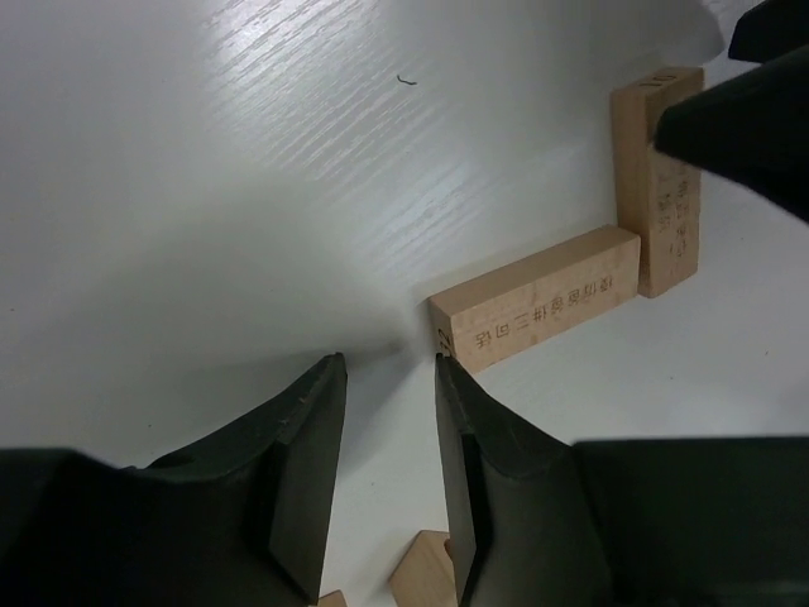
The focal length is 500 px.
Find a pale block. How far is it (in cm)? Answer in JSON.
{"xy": [521, 304], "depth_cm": 15.4}
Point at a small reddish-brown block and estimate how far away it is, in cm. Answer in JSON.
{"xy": [422, 581], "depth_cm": 19.3}
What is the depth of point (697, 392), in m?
0.251
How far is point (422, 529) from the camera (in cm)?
20.2
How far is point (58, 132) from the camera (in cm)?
10.0
